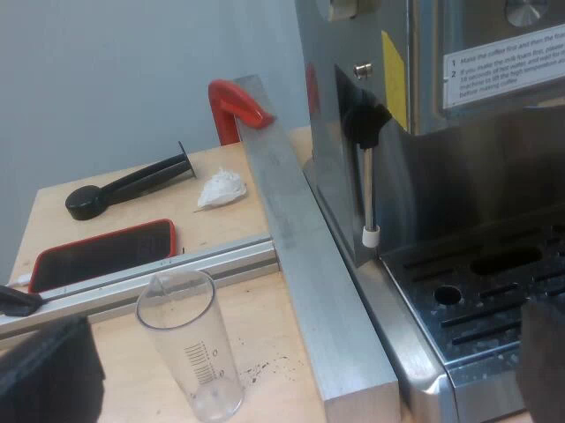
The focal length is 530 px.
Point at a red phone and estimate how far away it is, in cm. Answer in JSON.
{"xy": [102, 251], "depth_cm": 55.6}
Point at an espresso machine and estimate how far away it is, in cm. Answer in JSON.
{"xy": [459, 176], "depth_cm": 40.2}
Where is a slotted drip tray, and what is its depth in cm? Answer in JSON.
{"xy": [494, 291], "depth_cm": 38.3}
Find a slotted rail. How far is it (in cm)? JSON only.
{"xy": [133, 282], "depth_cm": 49.7}
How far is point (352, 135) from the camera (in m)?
0.351
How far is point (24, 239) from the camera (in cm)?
62.0
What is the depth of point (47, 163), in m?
1.007
